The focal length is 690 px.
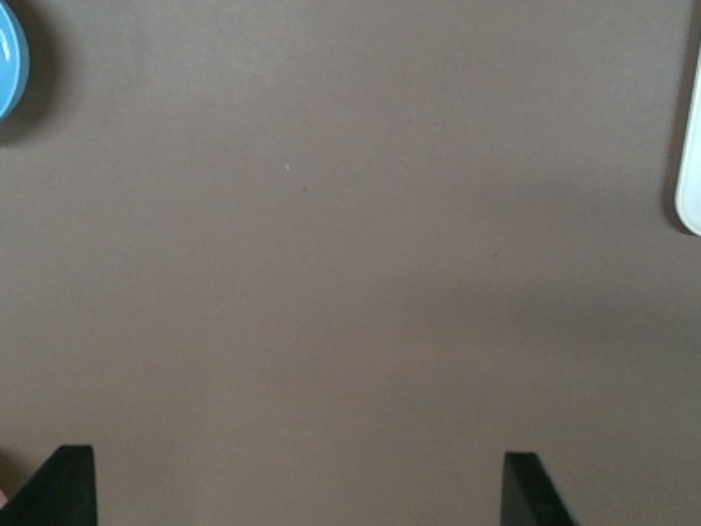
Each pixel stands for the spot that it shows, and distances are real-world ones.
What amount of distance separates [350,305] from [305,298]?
0.130 feet

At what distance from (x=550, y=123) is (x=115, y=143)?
0.37 m

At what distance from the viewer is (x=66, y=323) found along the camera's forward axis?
24.57 inches

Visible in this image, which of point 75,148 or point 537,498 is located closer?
point 537,498

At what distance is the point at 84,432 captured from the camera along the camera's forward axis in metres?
0.65

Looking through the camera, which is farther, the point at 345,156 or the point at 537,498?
the point at 345,156

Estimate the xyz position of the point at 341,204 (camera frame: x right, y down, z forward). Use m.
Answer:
(-0.008, -0.051, 0.591)

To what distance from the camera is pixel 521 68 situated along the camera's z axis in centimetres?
56.0

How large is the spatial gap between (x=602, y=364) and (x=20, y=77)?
1.781 ft

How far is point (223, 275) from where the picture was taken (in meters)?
0.61

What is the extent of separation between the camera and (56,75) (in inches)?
22.53

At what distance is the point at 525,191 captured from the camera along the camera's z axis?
1.915 ft

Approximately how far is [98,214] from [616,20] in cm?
46.4

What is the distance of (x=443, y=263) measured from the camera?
0.60 m

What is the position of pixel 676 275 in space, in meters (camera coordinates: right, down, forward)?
(0.281, 0.010, 0.597)

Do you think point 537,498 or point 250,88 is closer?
point 537,498

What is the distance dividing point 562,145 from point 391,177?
145mm

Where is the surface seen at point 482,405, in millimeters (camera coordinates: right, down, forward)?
(119, 128, 630)

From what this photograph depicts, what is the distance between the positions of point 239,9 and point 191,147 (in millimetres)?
121

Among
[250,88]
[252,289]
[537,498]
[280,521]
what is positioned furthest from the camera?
[280,521]

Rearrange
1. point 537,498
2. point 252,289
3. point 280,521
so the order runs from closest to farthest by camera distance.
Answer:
1. point 537,498
2. point 252,289
3. point 280,521

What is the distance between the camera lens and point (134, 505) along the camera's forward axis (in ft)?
2.18

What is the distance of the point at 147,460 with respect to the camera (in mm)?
653
